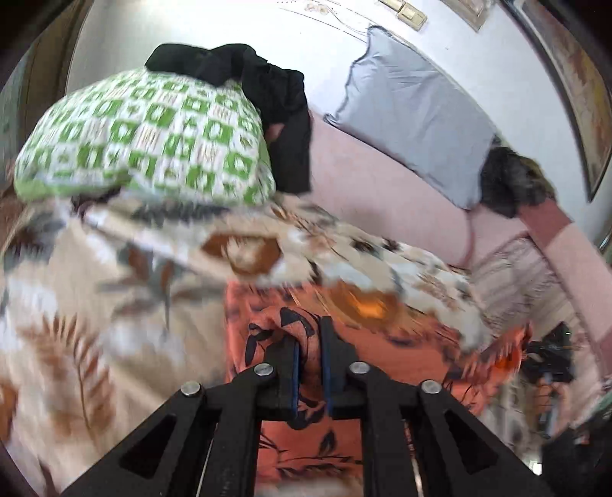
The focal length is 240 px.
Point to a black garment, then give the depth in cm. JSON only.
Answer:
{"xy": [268, 99], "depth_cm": 40.3}

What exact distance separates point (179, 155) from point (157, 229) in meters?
0.113

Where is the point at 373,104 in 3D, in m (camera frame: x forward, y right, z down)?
(0.503, 0.182, -0.423)

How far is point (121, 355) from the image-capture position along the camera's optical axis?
18.0 cm

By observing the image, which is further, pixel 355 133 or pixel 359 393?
pixel 355 133

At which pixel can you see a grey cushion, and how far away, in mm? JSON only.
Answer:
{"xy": [413, 119], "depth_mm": 530}

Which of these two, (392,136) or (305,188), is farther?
(392,136)

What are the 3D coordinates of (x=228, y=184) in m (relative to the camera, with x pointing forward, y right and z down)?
(0.335, -0.118, -0.121)

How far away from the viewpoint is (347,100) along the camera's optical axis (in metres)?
0.517

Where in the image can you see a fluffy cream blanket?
[96, 306]

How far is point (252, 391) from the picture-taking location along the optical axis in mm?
67

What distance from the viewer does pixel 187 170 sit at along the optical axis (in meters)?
0.295

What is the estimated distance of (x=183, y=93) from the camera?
10.45 inches

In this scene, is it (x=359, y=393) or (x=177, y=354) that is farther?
(x=177, y=354)

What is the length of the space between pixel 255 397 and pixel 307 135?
0.522 m

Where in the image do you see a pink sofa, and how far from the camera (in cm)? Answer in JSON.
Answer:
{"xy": [367, 191], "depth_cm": 53.9}

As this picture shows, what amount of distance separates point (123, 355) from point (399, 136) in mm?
753

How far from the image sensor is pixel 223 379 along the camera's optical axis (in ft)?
0.756

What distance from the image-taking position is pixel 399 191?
1.875 ft

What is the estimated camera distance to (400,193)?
57.4 centimetres

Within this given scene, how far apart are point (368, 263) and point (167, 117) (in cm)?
47.9
